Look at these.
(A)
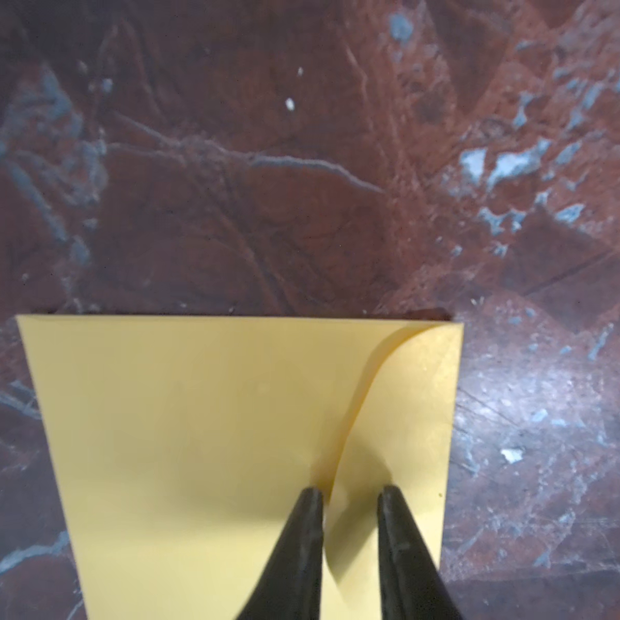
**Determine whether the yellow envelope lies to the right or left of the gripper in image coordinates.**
left

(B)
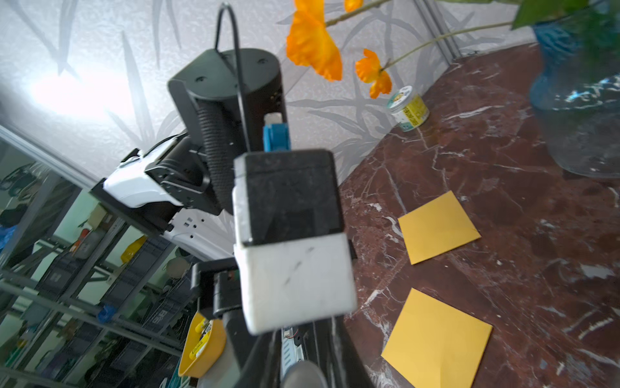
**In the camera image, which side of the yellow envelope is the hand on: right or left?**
left

